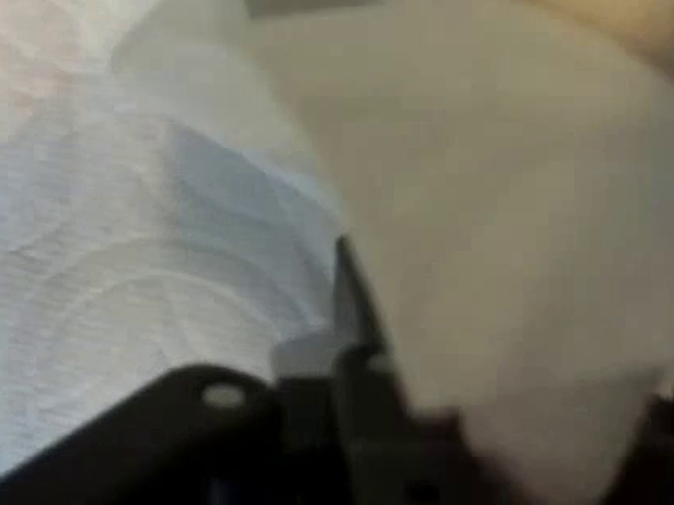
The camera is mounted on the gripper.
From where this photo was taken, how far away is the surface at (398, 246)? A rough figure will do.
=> 0.14 m.
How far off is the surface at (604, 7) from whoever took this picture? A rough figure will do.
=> 0.15 m.
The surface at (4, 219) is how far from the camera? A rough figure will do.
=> 0.19 m.
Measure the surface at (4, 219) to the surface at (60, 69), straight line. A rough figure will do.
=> 0.03 m.
